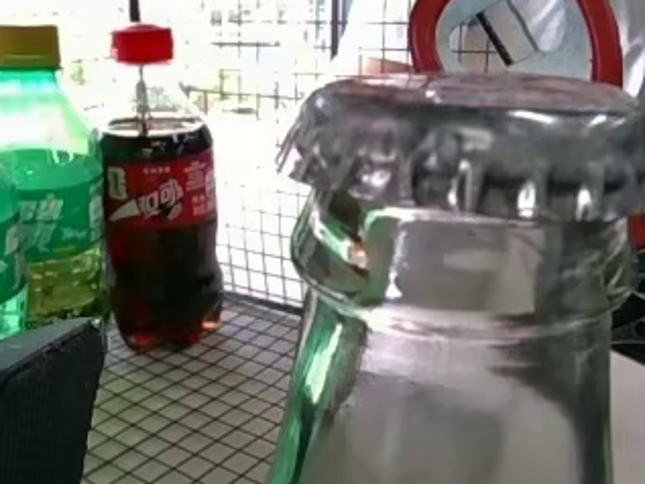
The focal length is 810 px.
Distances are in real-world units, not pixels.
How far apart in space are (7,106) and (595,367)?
0.996 feet

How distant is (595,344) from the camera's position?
0.267 ft

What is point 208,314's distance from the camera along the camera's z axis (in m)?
0.411

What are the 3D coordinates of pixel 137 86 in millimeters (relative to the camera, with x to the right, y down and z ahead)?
(-86, -72, 378)

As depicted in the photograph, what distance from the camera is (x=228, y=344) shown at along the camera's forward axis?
1.340 feet

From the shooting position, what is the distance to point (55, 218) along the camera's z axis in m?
0.340

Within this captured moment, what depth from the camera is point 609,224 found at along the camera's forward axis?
3.36 inches

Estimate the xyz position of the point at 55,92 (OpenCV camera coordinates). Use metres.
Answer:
(-0.114, -0.064, 0.348)

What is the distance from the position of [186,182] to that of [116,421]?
0.380 feet

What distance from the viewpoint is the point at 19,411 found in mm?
70

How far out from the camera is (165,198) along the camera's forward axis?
377 millimetres

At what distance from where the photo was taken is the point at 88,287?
1.198 feet

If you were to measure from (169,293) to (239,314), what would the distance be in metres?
0.059

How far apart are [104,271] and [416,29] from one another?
26.4 centimetres

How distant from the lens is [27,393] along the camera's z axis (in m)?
0.072

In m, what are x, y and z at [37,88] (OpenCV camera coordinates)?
(-0.119, -0.064, 0.339)
